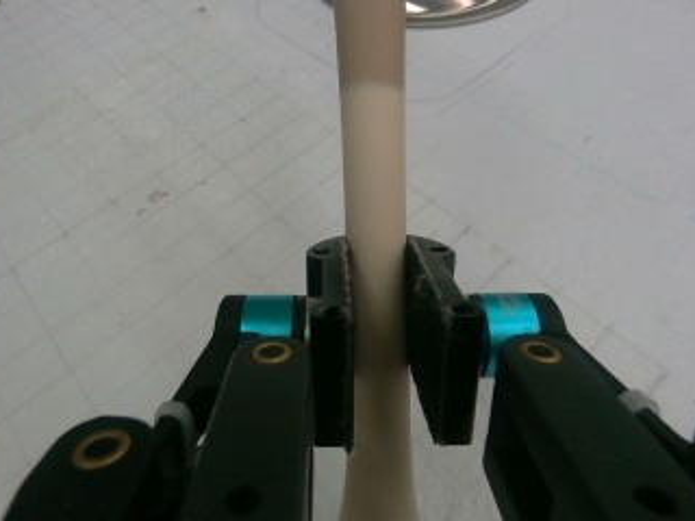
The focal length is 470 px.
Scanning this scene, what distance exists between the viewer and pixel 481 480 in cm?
13.7

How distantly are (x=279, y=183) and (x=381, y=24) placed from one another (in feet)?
0.387

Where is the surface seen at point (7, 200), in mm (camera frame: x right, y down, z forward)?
(-154, -27, 206)

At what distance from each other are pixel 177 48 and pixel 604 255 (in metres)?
0.238

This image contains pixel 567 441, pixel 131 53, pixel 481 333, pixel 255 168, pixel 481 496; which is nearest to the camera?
pixel 567 441

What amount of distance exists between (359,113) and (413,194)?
0.105 m

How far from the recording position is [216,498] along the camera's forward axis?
45 mm

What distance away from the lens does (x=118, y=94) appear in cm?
24.2

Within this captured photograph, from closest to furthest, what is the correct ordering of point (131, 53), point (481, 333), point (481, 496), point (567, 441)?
point (567, 441)
point (481, 333)
point (481, 496)
point (131, 53)

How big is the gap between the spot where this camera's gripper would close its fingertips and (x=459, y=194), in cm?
9.6

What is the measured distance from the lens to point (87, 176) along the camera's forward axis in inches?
8.30

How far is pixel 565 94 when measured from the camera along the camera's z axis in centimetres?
22.0

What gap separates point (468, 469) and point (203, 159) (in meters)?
0.164

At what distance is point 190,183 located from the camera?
20.5 centimetres

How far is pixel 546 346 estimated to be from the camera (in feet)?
0.233

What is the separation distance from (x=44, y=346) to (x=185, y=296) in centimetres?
5.4

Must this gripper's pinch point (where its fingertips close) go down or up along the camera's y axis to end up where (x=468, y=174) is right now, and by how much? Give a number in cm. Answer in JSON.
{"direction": "up", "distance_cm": 4.2}

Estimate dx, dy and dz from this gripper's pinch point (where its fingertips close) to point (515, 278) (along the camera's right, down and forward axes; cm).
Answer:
(5.6, 0.0, 5.8)

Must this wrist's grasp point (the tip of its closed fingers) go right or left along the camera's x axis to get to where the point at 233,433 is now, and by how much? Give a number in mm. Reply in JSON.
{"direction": "left", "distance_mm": 17}

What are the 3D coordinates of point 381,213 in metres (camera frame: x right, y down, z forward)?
(0.007, -0.009, 0.095)

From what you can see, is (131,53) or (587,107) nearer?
(587,107)

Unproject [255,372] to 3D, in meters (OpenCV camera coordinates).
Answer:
(-0.013, 0.015, 0.064)

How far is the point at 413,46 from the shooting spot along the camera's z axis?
24.6 cm

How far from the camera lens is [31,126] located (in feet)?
0.764

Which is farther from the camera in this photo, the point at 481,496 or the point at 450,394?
the point at 481,496

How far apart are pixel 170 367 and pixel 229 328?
93 millimetres

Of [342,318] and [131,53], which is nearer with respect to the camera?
[342,318]
